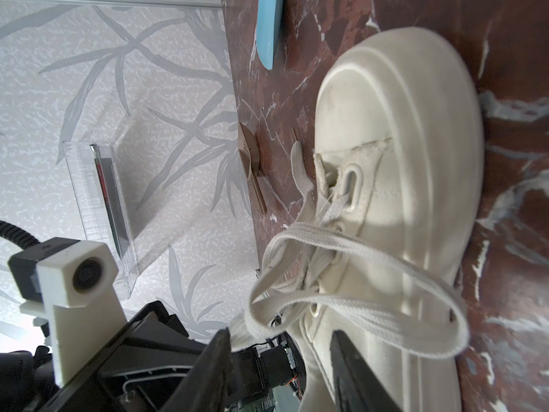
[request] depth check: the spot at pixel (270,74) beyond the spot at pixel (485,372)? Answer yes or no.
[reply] Yes
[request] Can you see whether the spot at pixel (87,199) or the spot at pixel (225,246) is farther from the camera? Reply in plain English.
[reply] In this photo, of the spot at pixel (87,199) and the spot at pixel (225,246), the more distant one is the spot at pixel (225,246).
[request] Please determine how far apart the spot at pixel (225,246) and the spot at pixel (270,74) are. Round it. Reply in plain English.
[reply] Straight-line distance, the spot at pixel (225,246) to the spot at pixel (270,74): 52 cm.
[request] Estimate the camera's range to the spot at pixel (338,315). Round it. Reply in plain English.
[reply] Relative to the camera, the spot at pixel (338,315) sits at a depth of 13 cm.
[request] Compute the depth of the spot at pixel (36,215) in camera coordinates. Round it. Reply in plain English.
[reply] Relative to the camera, the spot at pixel (36,215) sits at a depth of 58 cm.
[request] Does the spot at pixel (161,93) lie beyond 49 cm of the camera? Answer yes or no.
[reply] Yes
